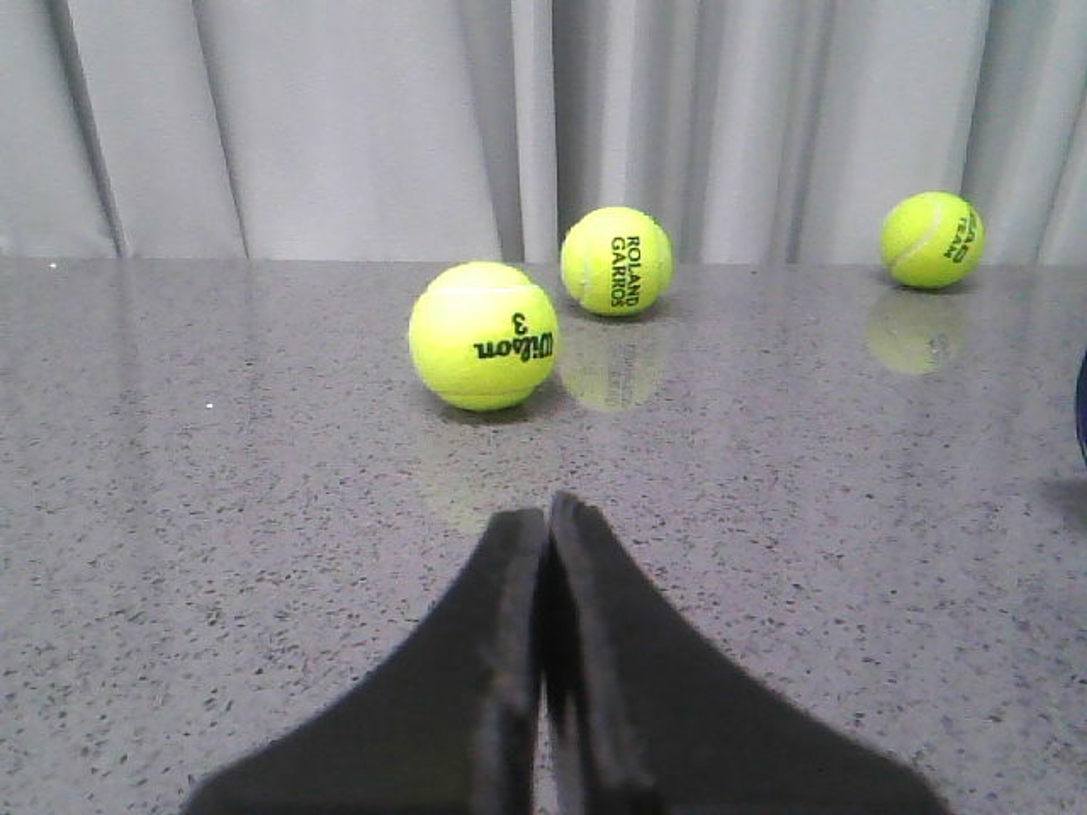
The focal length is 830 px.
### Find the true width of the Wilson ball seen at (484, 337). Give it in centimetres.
6.4 cm.

